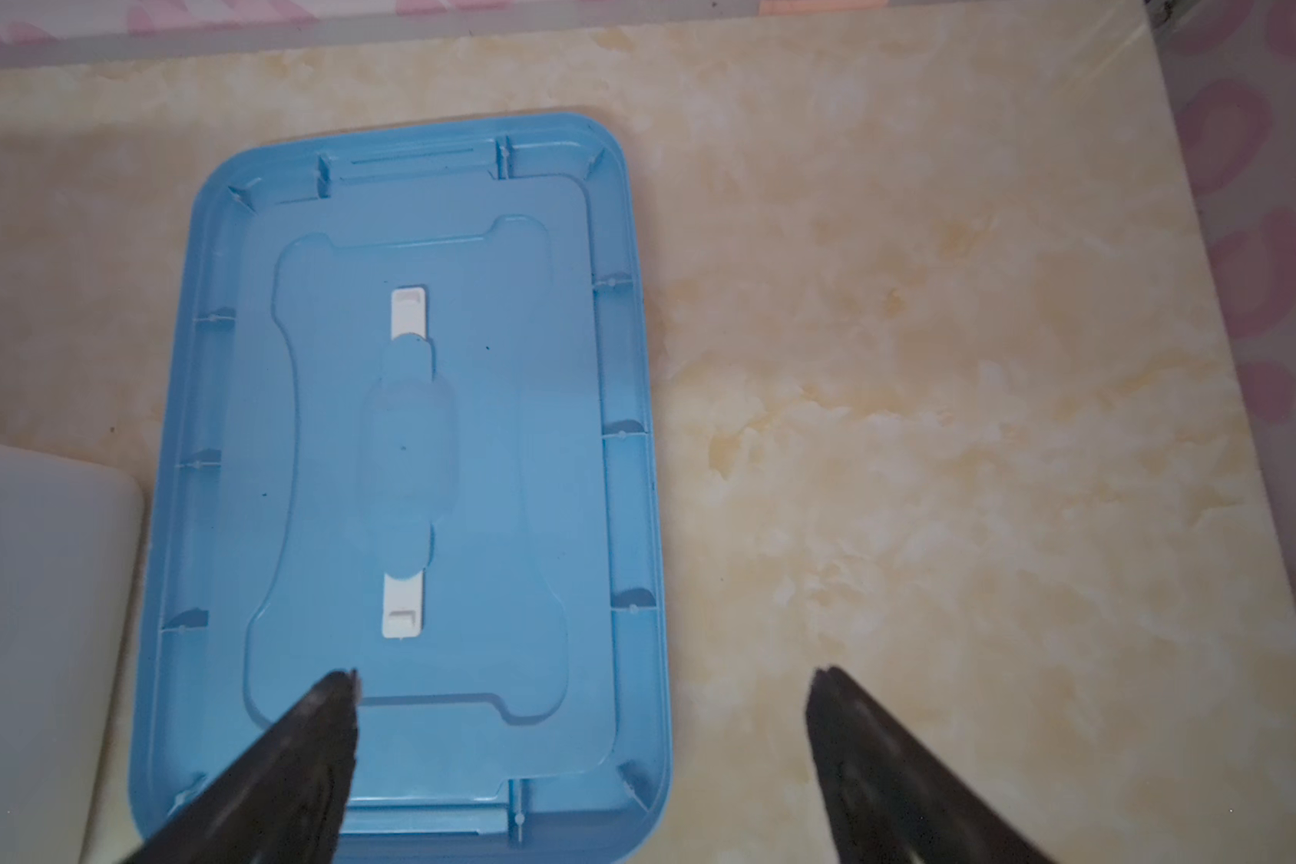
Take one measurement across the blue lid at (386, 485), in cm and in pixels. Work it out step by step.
Actual size: about 25.2 cm
Opposite edges: (158, 484), (655, 488)
Size in the image = sqrt((655 - 158)^2 + (488 - 484)^2) = 497 px
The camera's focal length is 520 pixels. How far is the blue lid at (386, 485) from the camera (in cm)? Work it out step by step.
Depth = focal length * actual size / size in the image = 520 * 25.2 / 497 = 26.4 cm
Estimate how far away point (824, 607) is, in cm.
23.7
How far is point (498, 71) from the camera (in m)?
0.311
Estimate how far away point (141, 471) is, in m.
0.276
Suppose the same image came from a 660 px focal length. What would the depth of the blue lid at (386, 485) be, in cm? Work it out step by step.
Depth = focal length * actual size / size in the image = 660 * 25.2 / 497 = 33.5 cm
